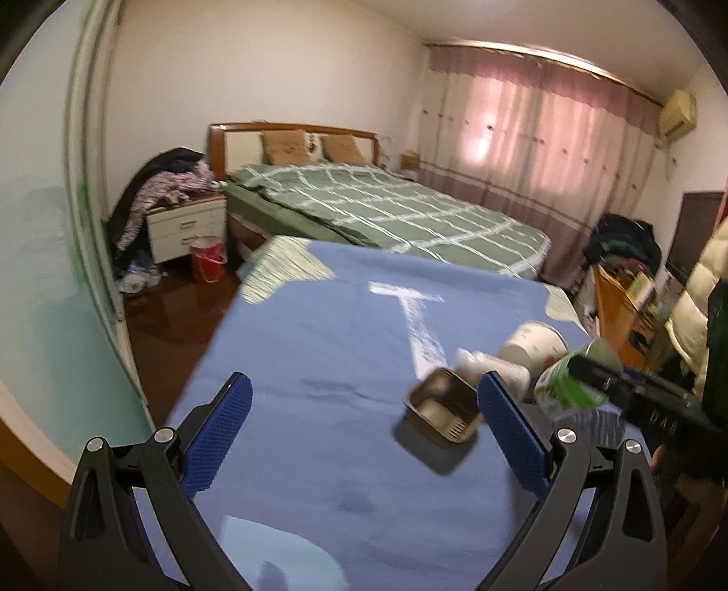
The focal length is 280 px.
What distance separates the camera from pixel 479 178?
287.1cm

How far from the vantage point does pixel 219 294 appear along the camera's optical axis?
5.218 ft

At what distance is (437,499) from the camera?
0.178 metres

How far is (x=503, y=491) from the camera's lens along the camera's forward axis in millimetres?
182

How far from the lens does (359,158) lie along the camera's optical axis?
2606 mm

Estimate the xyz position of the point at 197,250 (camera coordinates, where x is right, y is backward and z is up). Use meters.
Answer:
(-1.076, -1.580, 0.296)

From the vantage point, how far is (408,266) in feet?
1.601

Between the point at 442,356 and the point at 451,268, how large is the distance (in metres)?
0.218

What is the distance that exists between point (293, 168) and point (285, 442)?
215.1cm

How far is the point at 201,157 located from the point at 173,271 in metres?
0.843

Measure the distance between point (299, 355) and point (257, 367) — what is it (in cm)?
4.9

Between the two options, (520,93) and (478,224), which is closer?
(478,224)

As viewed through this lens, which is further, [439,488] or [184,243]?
[184,243]

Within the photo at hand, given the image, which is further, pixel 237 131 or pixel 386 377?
pixel 237 131

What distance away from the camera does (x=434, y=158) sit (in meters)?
3.150

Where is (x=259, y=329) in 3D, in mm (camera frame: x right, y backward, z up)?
(-125, -318, -40)

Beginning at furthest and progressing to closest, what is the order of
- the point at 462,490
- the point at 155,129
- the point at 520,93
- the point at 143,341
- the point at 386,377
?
the point at 520,93, the point at 155,129, the point at 143,341, the point at 386,377, the point at 462,490

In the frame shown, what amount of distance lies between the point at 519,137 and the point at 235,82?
2.834m

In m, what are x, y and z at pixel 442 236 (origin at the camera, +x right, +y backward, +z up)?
(0.383, -1.324, 0.291)

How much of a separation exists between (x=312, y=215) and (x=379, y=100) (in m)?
2.332

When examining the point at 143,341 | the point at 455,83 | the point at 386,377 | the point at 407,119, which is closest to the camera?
the point at 386,377

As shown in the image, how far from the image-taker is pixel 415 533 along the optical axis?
15.2 centimetres

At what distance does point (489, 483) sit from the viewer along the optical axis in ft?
0.625
